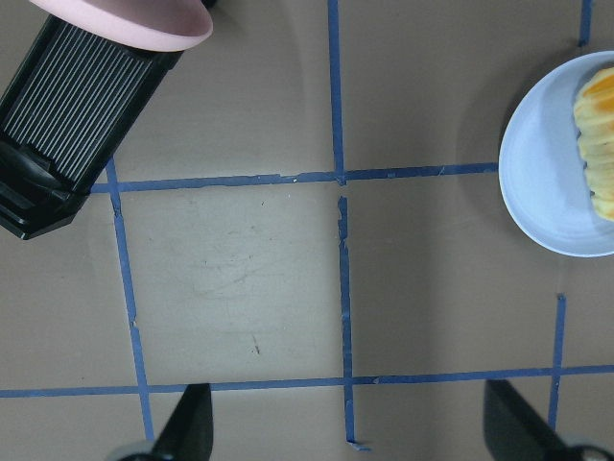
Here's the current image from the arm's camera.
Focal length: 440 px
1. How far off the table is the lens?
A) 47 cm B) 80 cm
A) 47 cm
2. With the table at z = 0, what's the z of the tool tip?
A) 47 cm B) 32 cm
B) 32 cm
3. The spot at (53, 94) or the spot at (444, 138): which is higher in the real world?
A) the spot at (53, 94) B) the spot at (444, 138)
A) the spot at (53, 94)
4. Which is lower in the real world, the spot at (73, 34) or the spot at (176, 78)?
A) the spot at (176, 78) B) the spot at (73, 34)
A) the spot at (176, 78)
